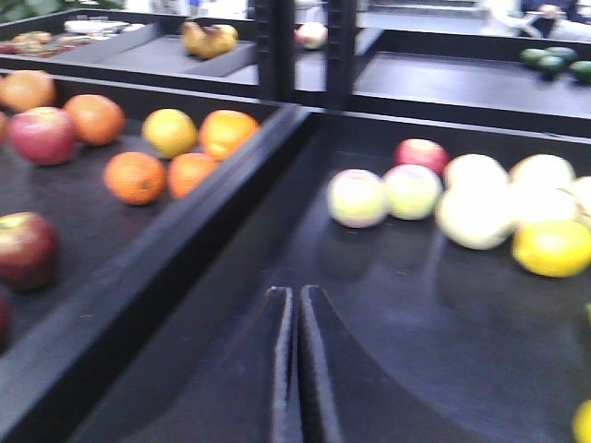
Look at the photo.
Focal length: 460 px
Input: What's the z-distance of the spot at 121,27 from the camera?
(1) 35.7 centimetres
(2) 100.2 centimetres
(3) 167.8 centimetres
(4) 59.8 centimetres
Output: 3
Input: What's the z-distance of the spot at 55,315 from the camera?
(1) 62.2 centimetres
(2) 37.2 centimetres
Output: 2
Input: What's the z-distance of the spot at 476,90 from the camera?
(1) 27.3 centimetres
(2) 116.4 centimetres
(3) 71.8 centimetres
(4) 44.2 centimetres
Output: 2
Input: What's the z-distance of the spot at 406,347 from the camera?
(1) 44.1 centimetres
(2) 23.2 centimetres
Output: 1
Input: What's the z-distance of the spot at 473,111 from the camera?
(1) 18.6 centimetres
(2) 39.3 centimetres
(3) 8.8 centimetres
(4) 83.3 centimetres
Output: 4
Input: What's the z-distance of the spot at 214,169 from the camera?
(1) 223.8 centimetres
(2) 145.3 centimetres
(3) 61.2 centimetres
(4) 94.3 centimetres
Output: 3
